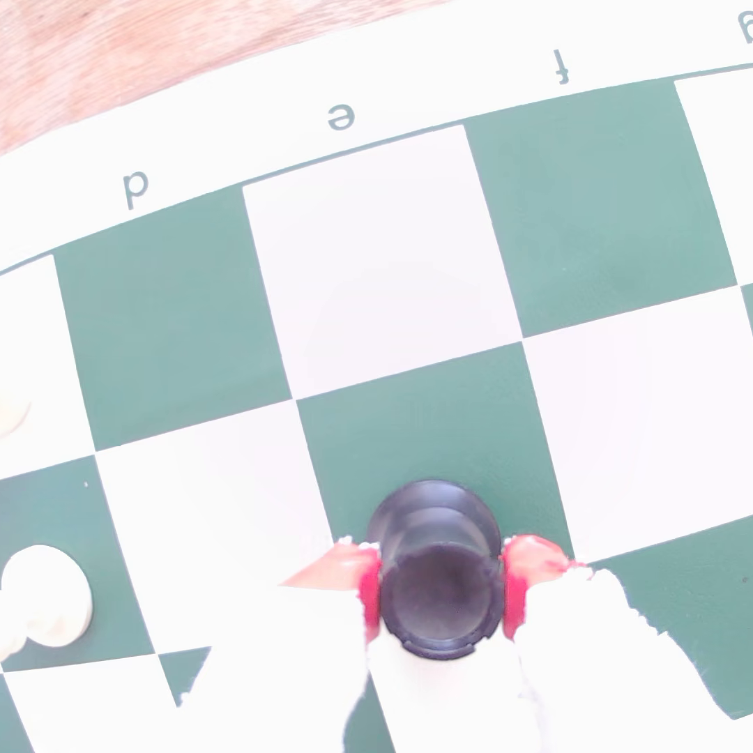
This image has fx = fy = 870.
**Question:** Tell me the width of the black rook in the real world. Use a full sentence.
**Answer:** The black rook is roughly 16 mm across.

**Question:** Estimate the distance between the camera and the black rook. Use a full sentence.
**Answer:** From the look of it, the black rook is 110 mm from the camera.

